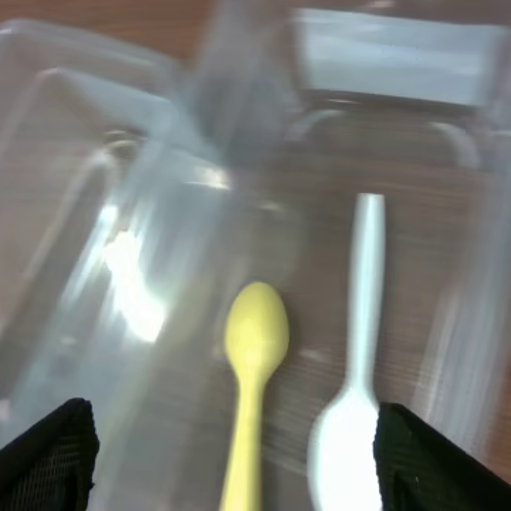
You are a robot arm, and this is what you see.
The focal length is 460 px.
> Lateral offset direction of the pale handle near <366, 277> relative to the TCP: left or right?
Measured against the claw, the pale handle near <366, 277> lies right.
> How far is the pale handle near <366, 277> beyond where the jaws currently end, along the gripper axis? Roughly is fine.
For the fingertips to be even with the pale handle near <366, 277>, the arm must advance 14 cm.
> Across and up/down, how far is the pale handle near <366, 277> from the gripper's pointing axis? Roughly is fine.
Aligning the claw with the pale handle near <366, 277> in gripper coordinates takes 7 cm to the right and 4 cm down.
